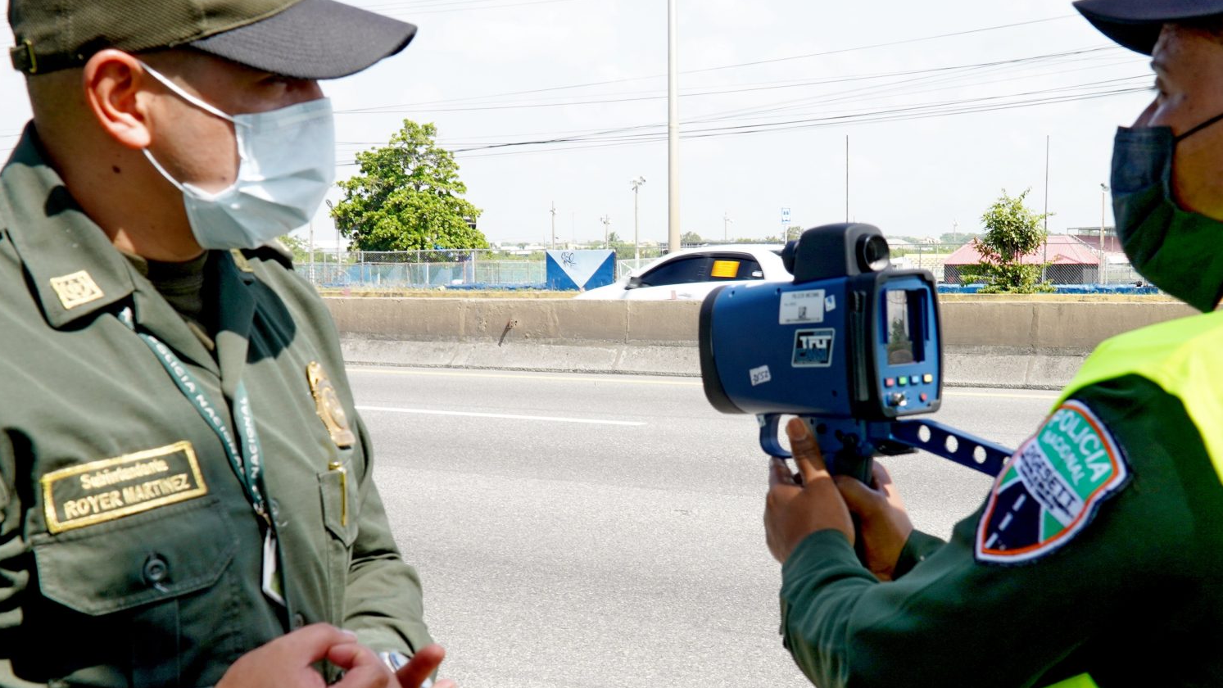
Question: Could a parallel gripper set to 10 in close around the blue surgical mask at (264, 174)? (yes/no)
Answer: yes

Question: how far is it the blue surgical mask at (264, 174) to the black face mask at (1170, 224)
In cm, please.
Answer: Looks like 57.2 cm.

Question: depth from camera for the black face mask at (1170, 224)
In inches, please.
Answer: 48.5 in from the camera.

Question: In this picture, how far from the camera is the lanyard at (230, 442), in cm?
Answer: The lanyard at (230, 442) sits about 125.0 cm away.

